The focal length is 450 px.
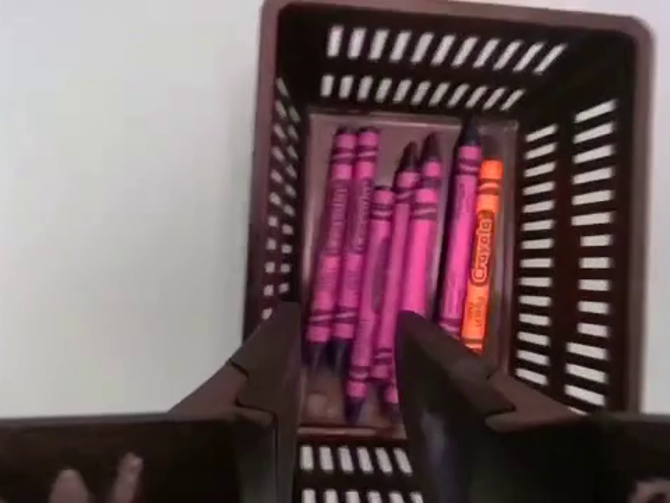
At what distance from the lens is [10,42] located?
0.17 metres

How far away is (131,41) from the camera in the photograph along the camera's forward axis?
0.17 meters

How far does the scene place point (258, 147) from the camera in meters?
0.12

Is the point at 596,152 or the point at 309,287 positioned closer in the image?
the point at 596,152

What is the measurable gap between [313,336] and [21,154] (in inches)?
5.25

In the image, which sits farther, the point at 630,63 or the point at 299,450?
the point at 299,450

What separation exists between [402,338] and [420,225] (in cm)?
7.9

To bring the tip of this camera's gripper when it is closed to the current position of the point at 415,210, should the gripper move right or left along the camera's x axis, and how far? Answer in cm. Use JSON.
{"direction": "right", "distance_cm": 2.5}

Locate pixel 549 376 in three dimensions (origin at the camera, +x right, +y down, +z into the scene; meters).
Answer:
(0.074, 0.043, 0.160)

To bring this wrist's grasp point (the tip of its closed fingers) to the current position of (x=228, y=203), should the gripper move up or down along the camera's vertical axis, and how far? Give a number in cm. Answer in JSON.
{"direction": "up", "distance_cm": 3.8}

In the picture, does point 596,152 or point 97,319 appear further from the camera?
point 97,319

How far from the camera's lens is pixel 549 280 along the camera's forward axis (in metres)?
0.16

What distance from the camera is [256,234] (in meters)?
0.12

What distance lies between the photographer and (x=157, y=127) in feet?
0.57

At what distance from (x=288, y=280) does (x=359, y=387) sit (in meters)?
0.05

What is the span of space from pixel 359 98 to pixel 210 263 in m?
0.09

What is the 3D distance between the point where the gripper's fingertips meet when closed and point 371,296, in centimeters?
5.8

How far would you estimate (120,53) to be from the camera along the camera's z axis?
0.17 m

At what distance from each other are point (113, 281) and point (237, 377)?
0.407ft

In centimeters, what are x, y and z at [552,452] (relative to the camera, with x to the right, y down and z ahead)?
(2.3, 2.2, 4.9)

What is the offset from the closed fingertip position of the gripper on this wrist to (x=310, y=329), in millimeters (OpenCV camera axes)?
(-13, 9, 56)

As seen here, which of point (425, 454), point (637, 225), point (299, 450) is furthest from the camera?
point (299, 450)

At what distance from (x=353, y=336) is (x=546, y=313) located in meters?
0.07

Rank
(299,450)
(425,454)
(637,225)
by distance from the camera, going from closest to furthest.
(425,454) → (637,225) → (299,450)

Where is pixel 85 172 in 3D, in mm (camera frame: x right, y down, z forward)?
(-97, -31, 171)

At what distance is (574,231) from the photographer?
0.15m

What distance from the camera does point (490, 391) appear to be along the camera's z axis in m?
0.07
